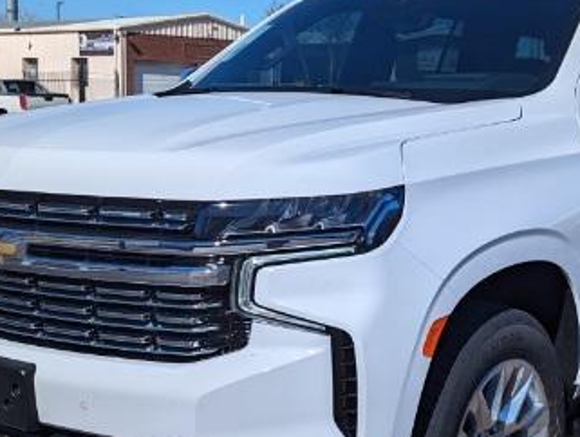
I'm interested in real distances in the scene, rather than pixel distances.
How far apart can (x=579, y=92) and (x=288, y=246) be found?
4.99ft

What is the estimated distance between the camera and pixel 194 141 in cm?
298

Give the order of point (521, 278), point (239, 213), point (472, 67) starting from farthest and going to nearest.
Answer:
point (472, 67) → point (521, 278) → point (239, 213)

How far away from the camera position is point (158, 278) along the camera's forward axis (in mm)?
2764

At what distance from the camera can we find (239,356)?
108 inches

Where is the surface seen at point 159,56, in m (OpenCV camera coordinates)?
(-5.81, -7.24, 48.63)

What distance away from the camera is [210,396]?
2.72 m

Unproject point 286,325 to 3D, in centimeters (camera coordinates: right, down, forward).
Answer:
(-1, 27, 271)

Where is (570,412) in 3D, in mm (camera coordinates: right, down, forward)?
(1001, 694, 3742)

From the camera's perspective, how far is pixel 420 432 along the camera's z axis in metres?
2.95

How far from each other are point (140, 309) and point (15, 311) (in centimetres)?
47

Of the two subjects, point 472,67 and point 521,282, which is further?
point 472,67

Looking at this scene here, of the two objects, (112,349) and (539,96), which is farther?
(539,96)

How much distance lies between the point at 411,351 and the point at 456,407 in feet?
1.05

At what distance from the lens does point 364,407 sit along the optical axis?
2714mm

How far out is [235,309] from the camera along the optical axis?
8.97 feet

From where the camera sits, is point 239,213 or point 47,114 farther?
point 47,114

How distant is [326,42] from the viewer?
4.59 metres

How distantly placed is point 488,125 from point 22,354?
5.06ft

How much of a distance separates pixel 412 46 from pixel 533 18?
0.51 meters

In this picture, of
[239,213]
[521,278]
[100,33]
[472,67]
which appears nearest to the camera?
[239,213]

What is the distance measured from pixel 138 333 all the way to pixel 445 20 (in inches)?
83.5

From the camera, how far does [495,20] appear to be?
420 cm
